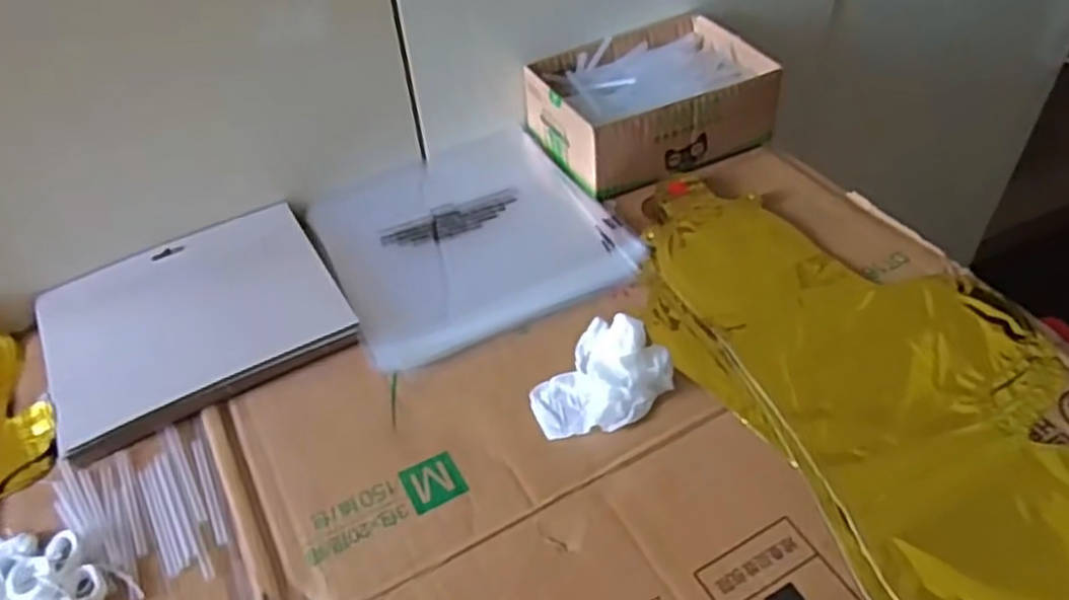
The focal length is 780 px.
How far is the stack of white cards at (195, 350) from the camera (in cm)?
56.0
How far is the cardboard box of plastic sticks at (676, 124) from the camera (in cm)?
67.5
